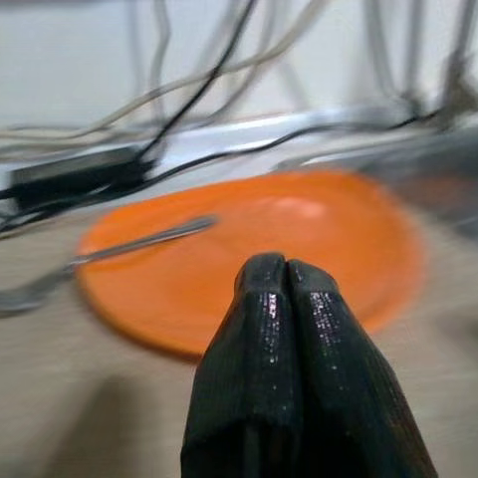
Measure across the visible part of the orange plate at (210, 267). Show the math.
Physical size ~ 22.2 cm
Endpoints: (81, 285), (416, 239)
Size in pixels = sqrt((416 - 81)**2 + (285 - 239)**2) = 338 px
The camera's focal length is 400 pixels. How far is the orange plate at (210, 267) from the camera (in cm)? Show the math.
Distance = focal length * physical size / size in pixels = 400 * 22.2 / 338 = 26.3 cm
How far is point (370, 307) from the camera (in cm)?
22.0
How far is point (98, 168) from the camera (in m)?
0.404
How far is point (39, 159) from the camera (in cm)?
42.9
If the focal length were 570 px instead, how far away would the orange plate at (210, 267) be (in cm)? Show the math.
Distance = focal length * physical size / size in pixels = 570 * 22.2 / 338 = 37.4 cm
